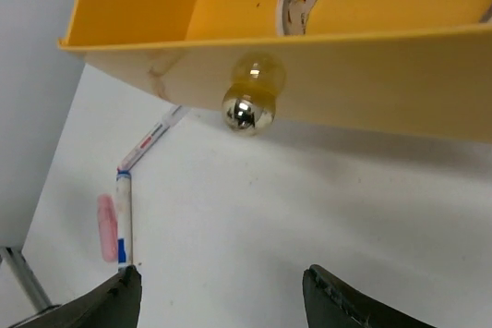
> If grasping right here misses the pink eraser, was the gripper too far to the left or right in the camera view?
Right
> If the picture were flipped upside down, would the brass knob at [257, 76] be below the pink eraser?
Yes
> Explaining to a person looking back at the camera: is the pink eraser on their left or right relative to the brass knob?
Right
> If someone accidentally deleted half the image and the part of the drawer at [429, 71] survived, which half went, right or left?
Left
> If a depth cutoff kept only the closer of the pink eraser and the brass knob, would the pink eraser be cut out?
Yes
> Using a depth slice that isolates whichever of the pink eraser and the brass knob is nearer, would the slice contain the brass knob?
Yes
